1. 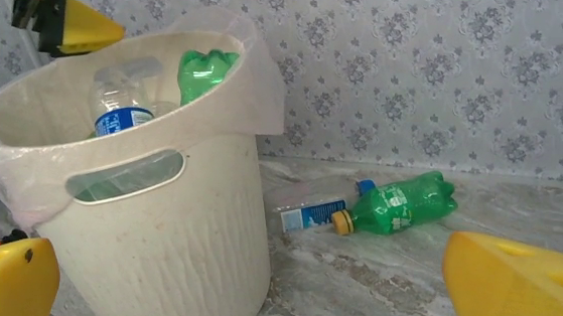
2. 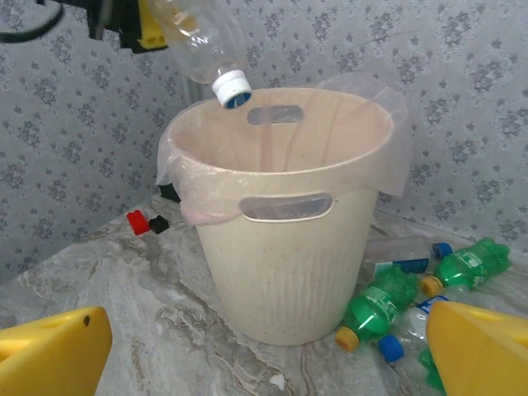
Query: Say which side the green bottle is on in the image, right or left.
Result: Right.
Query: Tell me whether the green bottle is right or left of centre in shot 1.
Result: Right.
